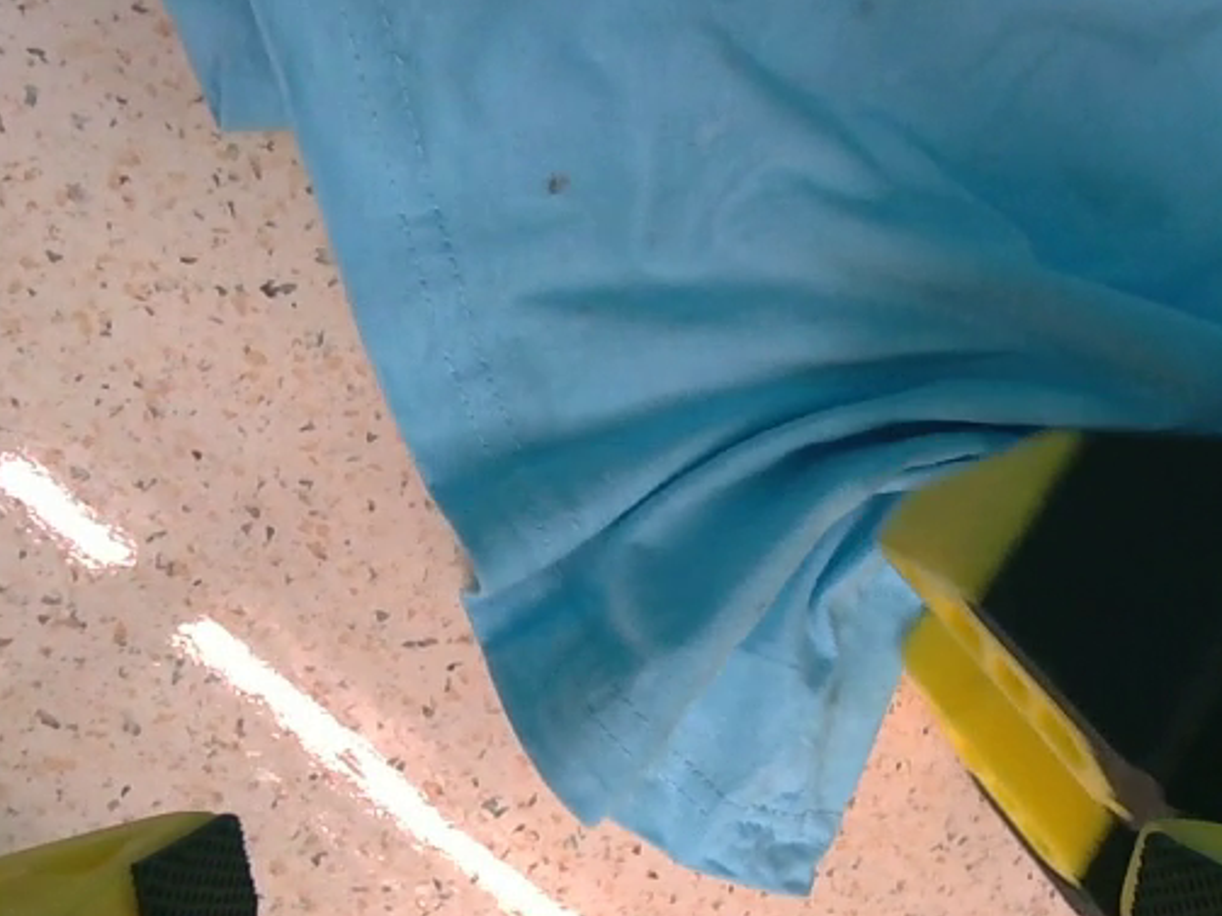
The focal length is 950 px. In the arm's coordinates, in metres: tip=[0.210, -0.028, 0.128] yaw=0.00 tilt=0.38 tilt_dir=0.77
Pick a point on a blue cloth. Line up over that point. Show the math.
Blue cloth: at (730, 234)
Where the gripper would land: (537, 572)
Error right in the picture ≈ 0.042 m
Error up in the picture ≈ 0.070 m
Picture right, in the arm's axes = (cos(yaw), sin(yaw)) = (cos(0.00), sin(0.00)) = (1.000, 0.000)
Picture up, in the arm's axes = (-sin(yaw), cos(yaw)) = (0.000, 1.000)
Move = error right × picture right + error up × picture up = 0.042 × (1.000, 0.000) + 0.070 × (0.000, 1.000) = (0.042, 0.070) m
Goal = tip + move = (0.210, -0.028) + (0.042, 0.070) = (0.252, 0.042) m
Length of the move = √(0.042² + 0.070²) = 0.082 m
Already lined up (within 0.02 m)? 0.082 ≥ 0.02, so no
